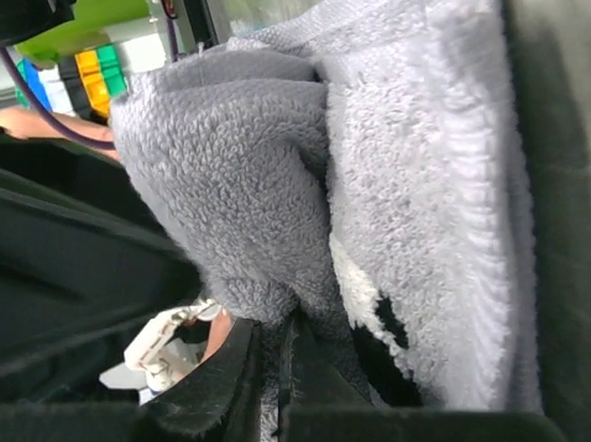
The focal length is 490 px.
[request] How far would my fingertips travel in a straight line to get to the plain grey terry towel located at (226, 132)? [millimeters] Just the number.
[reply] 65
